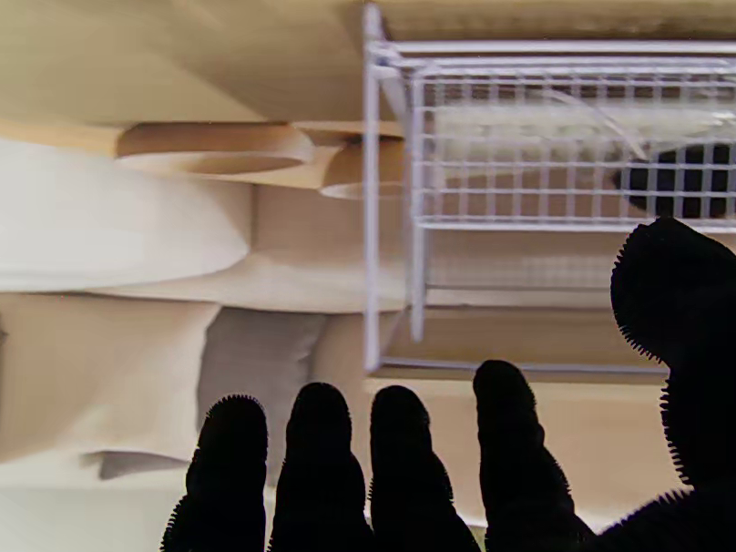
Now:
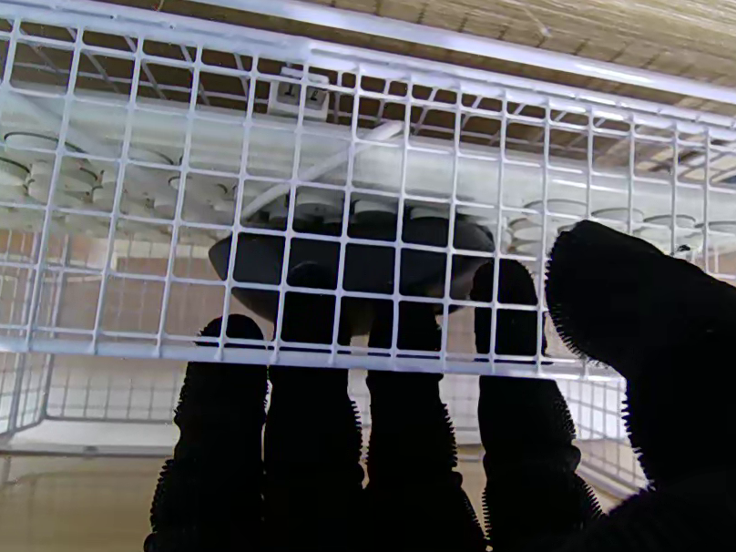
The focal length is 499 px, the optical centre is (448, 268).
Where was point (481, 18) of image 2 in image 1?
out of view
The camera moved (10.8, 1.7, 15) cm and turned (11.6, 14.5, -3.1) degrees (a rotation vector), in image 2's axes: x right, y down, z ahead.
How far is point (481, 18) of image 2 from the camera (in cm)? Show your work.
Match in image 1: out of view, so can't triangulate
Depth: about 14.8 cm
